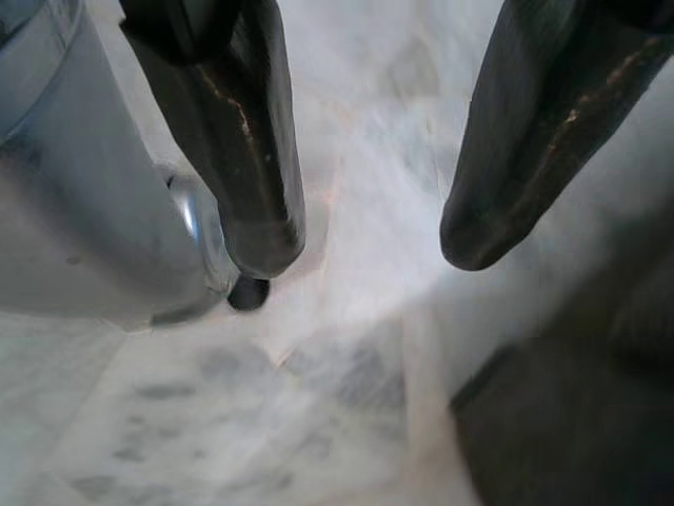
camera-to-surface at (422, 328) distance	0.633 m.
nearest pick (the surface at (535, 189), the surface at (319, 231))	The surface at (535, 189).
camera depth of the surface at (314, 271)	0.618 m.
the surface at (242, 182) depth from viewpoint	0.064 m.
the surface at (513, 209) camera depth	0.073 m.
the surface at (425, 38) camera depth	0.650 m.
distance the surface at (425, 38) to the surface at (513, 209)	0.677 m.
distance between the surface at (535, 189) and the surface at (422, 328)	0.586 m.
